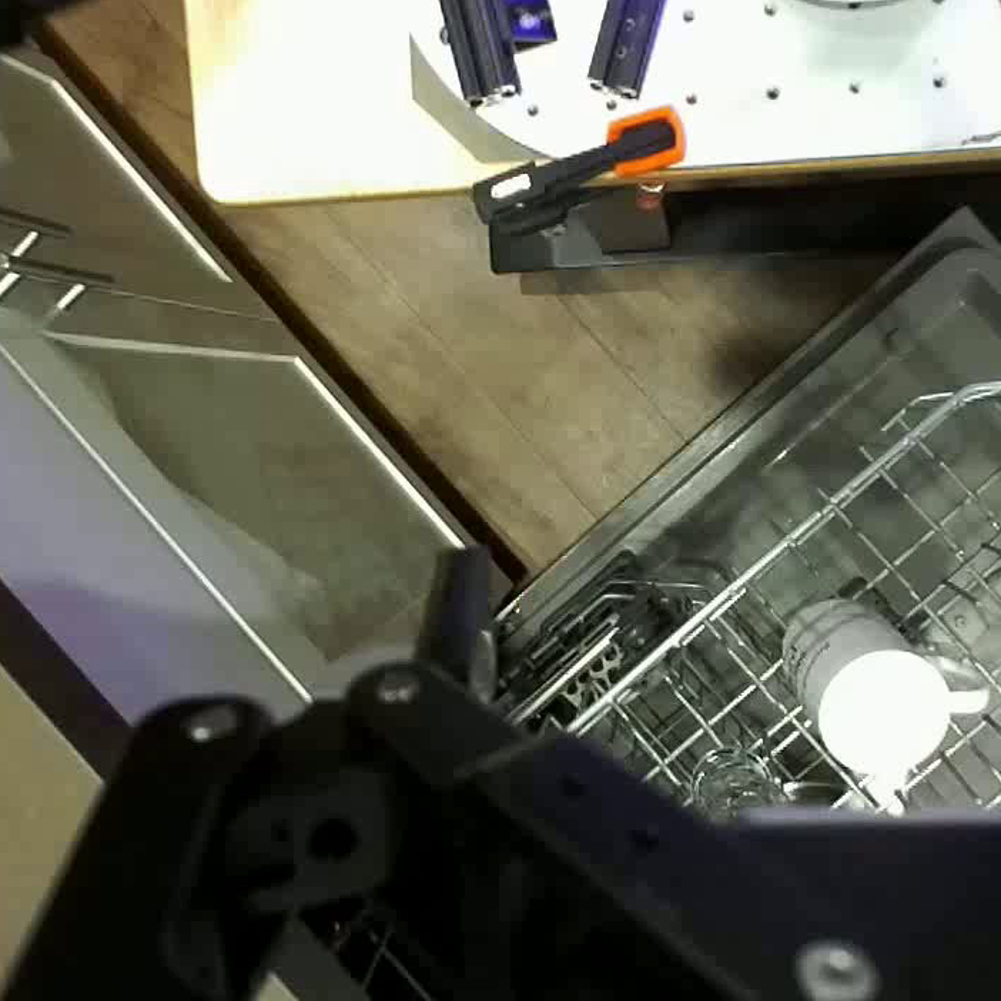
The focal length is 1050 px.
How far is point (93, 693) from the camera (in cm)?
46.9
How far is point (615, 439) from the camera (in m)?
1.46
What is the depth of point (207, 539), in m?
0.72
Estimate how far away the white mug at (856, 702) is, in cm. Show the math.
Real size ≈ 8.2 cm
Endpoints: (822, 743), (907, 643)
Apparent size = √((907 - 822)² + (743 - 643)²) = 131 px
Depth = focal length · real size / apparent size = 1050 · 8.2 / 131 = 65.7 cm
